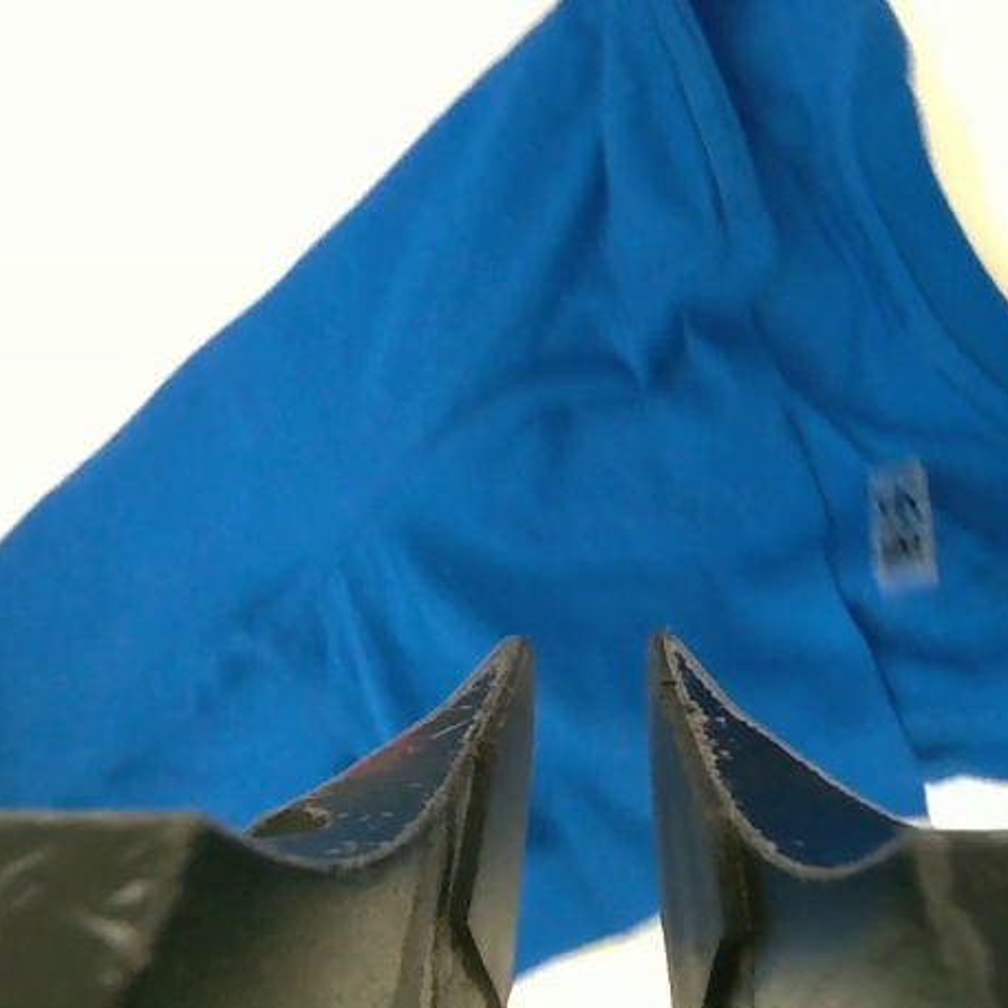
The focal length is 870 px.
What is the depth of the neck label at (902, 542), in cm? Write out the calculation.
True size ≈ 3.6 cm
Endpoints: (897, 464), (906, 590)
Size in pixels = √((906 - 897)² + (590 - 464)²) = 126 px
Distance = focal length · true size / size in pixels = 870 · 3.6 / 126 = 24.9 cm
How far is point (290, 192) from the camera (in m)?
0.27
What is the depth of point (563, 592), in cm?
27.1
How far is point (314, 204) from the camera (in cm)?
27.1
